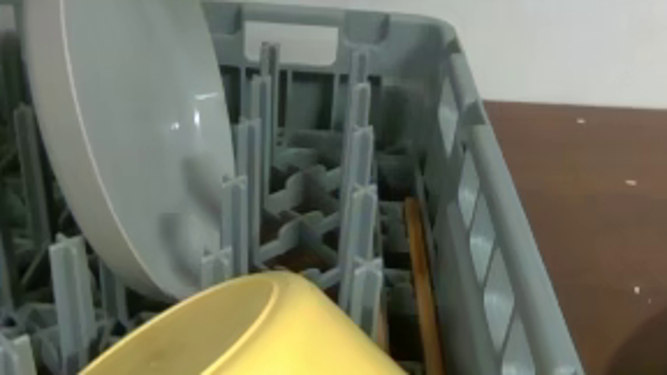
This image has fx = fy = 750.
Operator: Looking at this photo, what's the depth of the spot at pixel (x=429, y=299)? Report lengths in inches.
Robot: Around 14.2 inches.
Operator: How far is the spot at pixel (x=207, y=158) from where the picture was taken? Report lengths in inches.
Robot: Around 15.2 inches.
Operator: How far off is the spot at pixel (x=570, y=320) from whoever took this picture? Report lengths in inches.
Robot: Around 15.4 inches.
